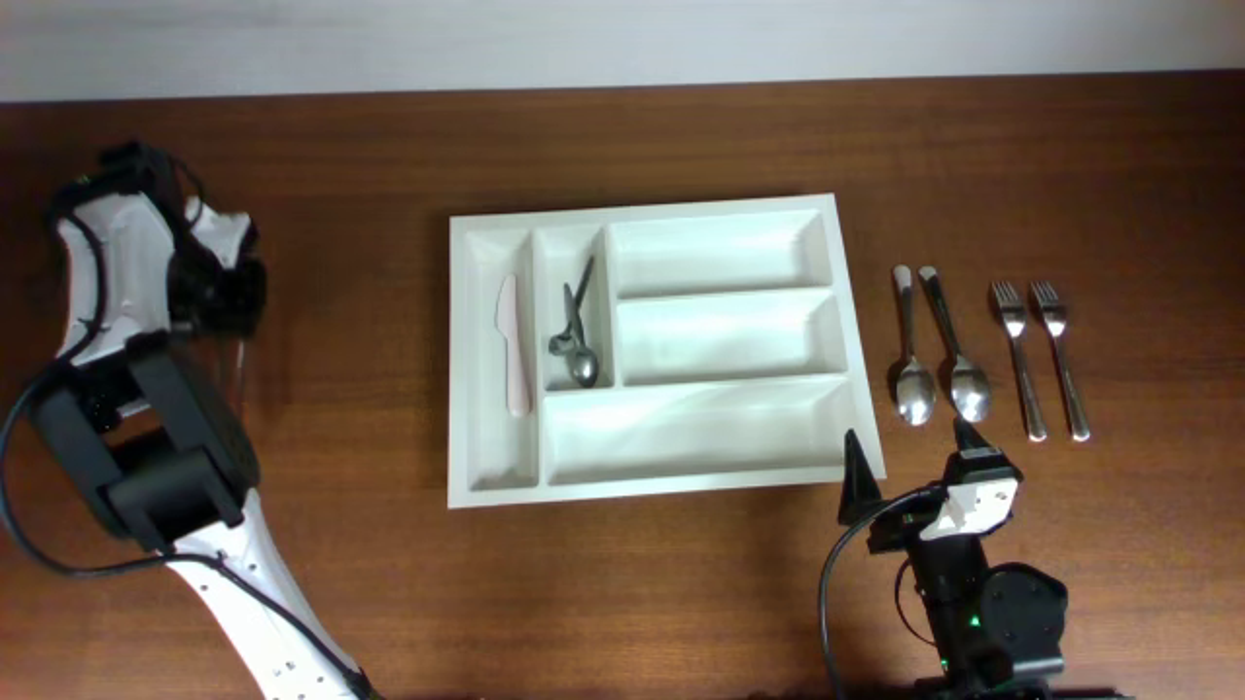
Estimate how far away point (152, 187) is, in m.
0.698
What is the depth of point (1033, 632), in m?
0.591
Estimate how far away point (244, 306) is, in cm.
84.3
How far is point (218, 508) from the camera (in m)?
0.582
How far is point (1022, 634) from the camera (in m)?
0.591
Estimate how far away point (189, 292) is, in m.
0.791
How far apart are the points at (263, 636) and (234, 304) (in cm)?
34.9
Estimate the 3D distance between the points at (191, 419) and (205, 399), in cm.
1.5
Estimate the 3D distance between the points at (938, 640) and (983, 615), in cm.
9.6
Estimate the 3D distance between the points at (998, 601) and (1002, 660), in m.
0.039
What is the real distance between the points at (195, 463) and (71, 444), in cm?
7.0
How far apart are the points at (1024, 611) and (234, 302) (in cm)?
72.1
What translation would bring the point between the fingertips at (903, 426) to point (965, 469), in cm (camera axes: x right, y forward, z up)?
5.4, -0.1, -3.7
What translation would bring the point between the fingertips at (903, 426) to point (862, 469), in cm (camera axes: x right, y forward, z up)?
-4.8, -4.5, -3.1
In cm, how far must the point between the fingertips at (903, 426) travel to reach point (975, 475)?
7.4
